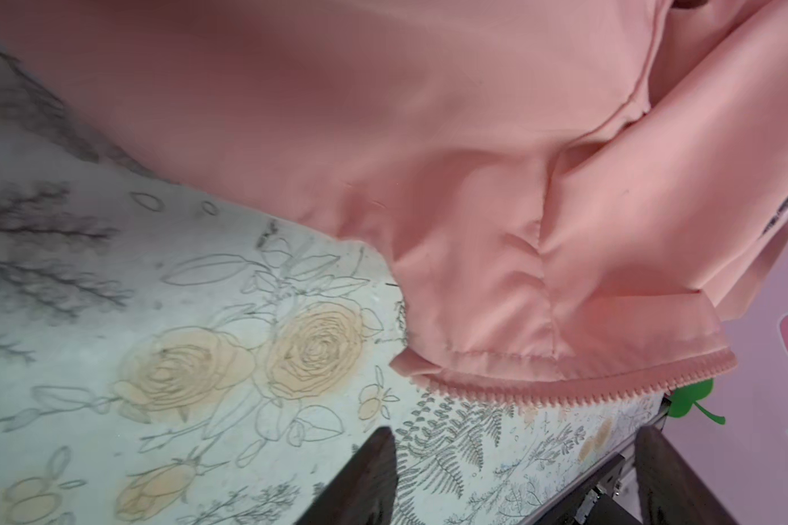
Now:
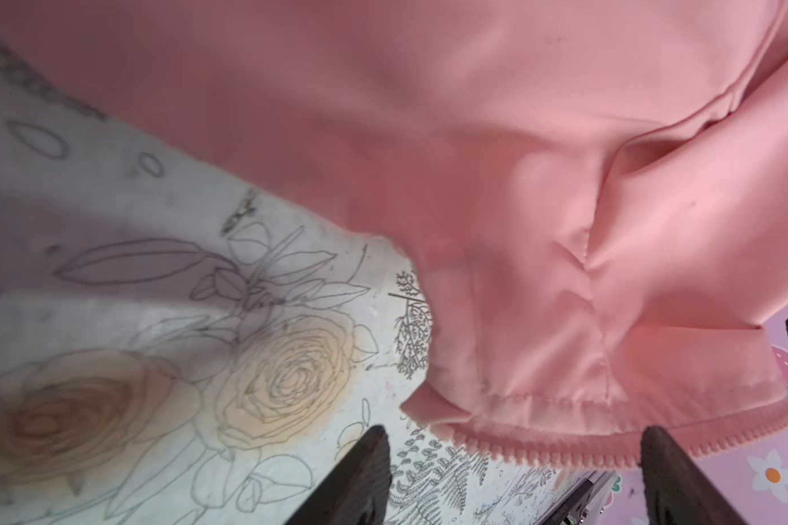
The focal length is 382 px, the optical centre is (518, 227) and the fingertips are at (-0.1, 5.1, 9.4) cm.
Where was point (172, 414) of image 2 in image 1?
[237, 371]
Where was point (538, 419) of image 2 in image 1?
[493, 369]
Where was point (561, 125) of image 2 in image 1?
[503, 141]
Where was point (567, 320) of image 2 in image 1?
[514, 293]
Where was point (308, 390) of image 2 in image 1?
[331, 357]
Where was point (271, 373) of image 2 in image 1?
[302, 344]
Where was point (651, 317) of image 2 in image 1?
[604, 289]
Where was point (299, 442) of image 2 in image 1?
[328, 396]
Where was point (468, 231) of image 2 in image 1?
[428, 231]
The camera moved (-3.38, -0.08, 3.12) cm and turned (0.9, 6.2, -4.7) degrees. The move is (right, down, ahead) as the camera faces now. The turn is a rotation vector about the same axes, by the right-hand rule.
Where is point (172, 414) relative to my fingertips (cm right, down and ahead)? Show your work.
Match in image 1: (237, 371)
Lens distortion: small
Corrected for the turn = (237, 371) rotated by (-0.9, -6.2, 4.7) degrees = (153, 364)
Shift in y = 364 − 414 = -50 px
Pixels from centre = 364 − 227 = 137 px
Depth = (focal length × move down − pixels from centre × move ahead) ÷ shift = (382 × (-0.08) − 137 × 3.12) ÷ (-50) = (-30.56 − 427.44) ÷ (-50) = -458 ÷ (-50) = 9.2 cm
Right of the camera ≈ -8.3 cm
Down from the camera ≈ 4.2 cm
From the fingertips = (right, down, depth) − fingertips = (-8.3, 4.2, 9.2) − (-0.1, 5.1, 9.4) = (-8.2, -0.9, -0.2) cm
Between the fingers? no
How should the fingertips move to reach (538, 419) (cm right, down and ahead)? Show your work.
Match in image 1: (493, 369)
Lens distortion: small
Corrected for the turn = (493, 369) rotated by (-0.9, -6.2, 4.7) degrees = (439, 374)
Shift in x = 439 − 538 = -99 px
Pixels from centre = 439 − 518 = -79 px
Depth = (focal length × move right − pixels from centre × move ahead) ÷ shift = (382 × (-3.38) − (-79) × 3.12) ÷ (-99) = (-1291.16 − (-246.48)) ÷ (-99) = -1044.68 ÷ (-99) = 10.6 cm
Right of the camera ≈ 0.5 cm
Down from the camera ≈ 4.9 cm
From the fingertips = (right, down, depth) − fingertips = (0.5, 4.9, 10.6) − (-0.1, 5.1, 9.4) = (0.6, -0.2, 1.2) cm
Between the fingers? maybe
